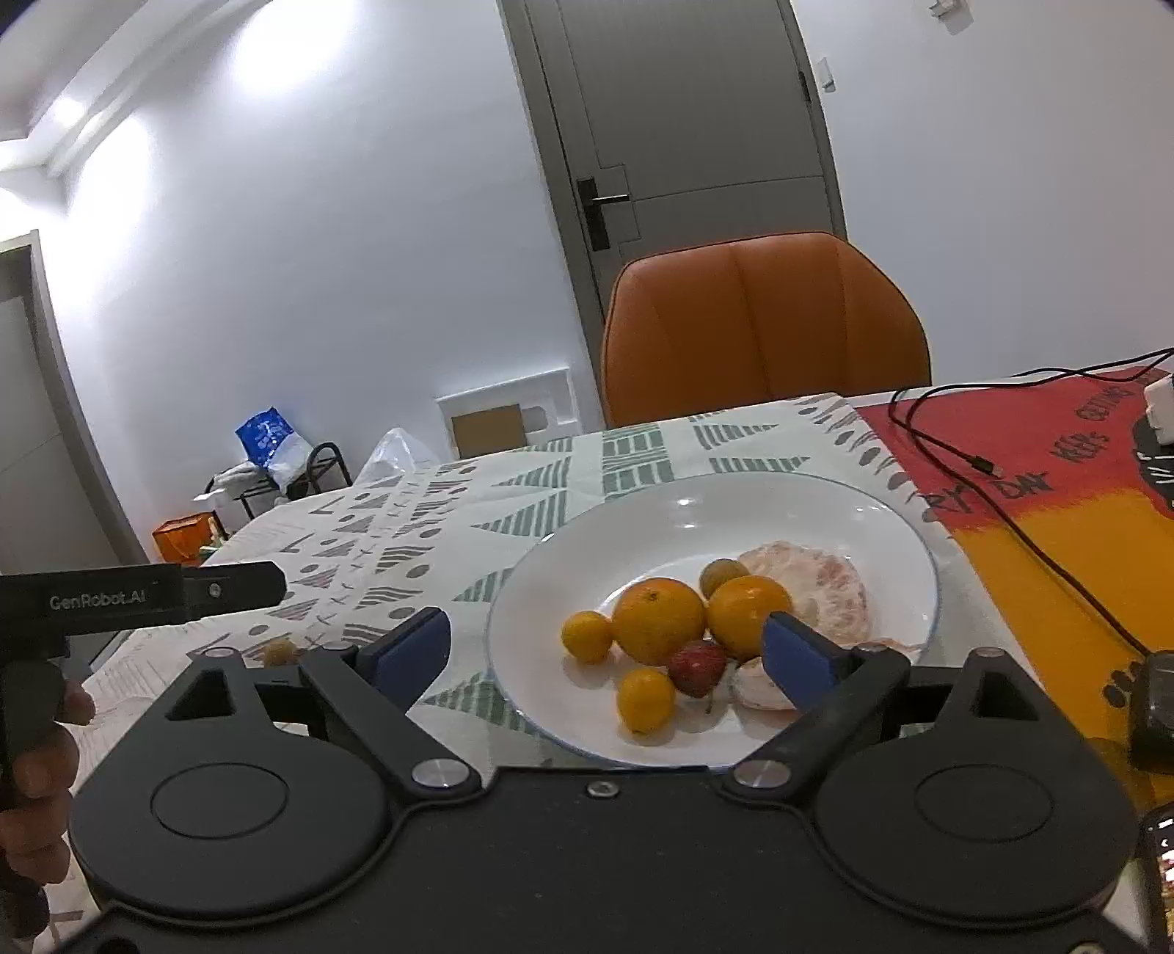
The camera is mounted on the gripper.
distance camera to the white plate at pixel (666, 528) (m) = 0.315
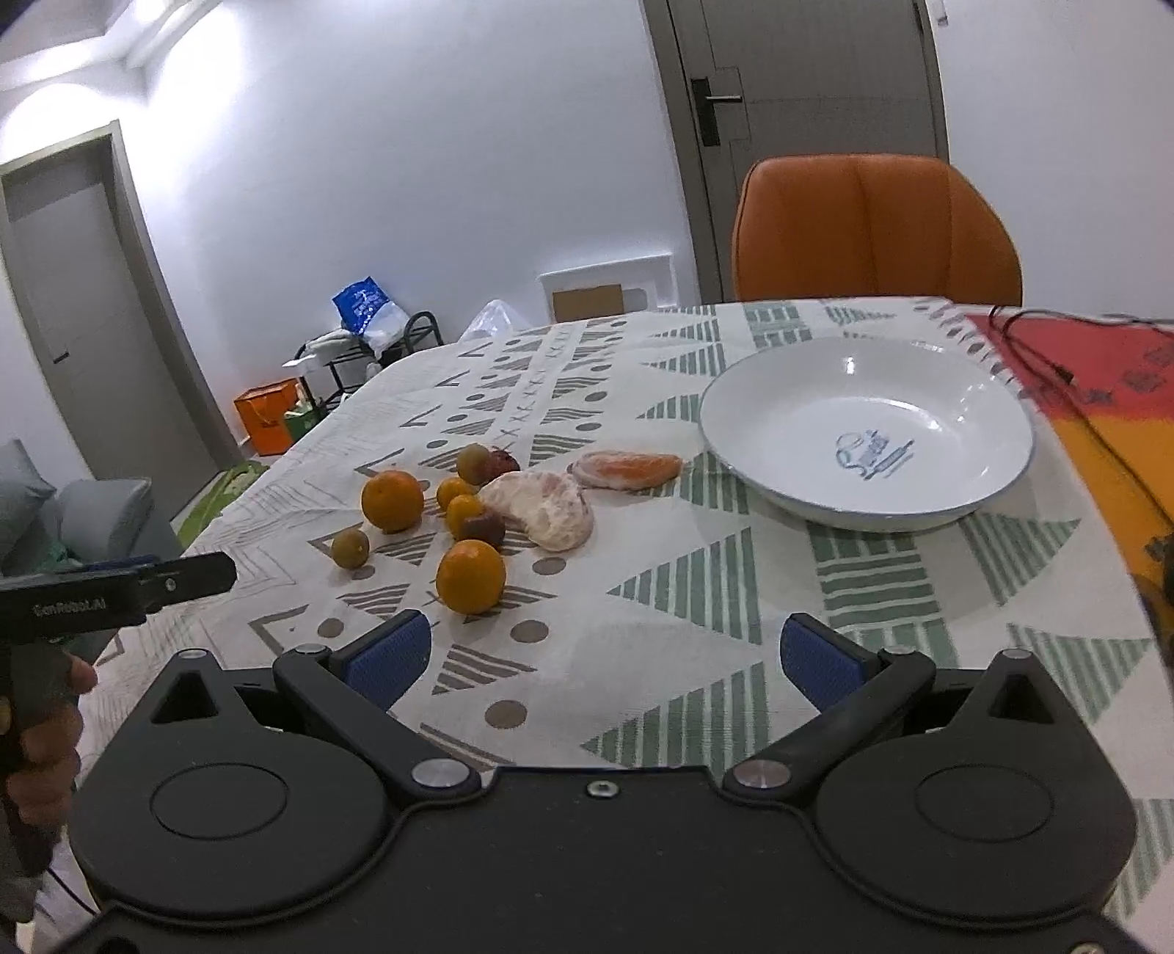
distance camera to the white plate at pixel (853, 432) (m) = 0.325
